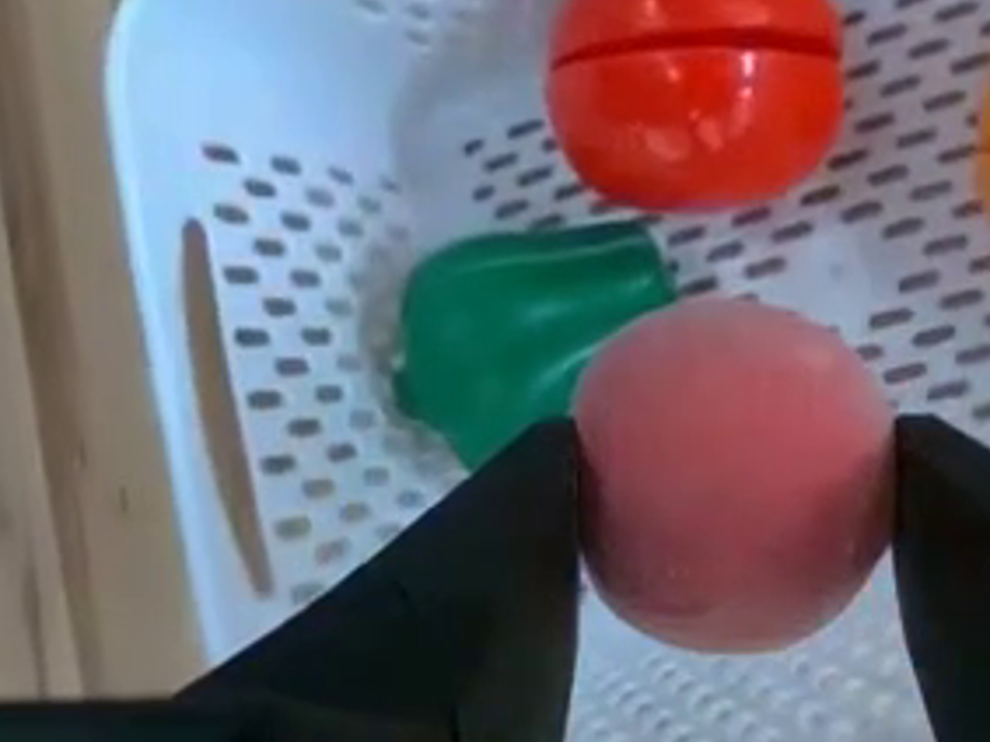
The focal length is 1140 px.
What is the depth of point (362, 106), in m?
0.239
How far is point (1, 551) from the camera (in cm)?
28.8
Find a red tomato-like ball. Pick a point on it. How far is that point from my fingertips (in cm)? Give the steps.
Where the fingertips would meet: pixel (751, 467), depth ≈ 10.9 cm
Red tomato-like ball: pixel (694, 68), depth ≈ 19.0 cm
Ahead = object depth - fingertip depth = 19.0 - 10.9 = 8.1 cm
Right of the fingertips ≈ -0.2 cm
Down from the fingertips ≈ -5.3 cm
Distance = √(ahead² + right² + down²) = √(8.1² + (-0.2)² + (-5.3)²) = 9.7 cm
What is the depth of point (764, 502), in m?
0.096
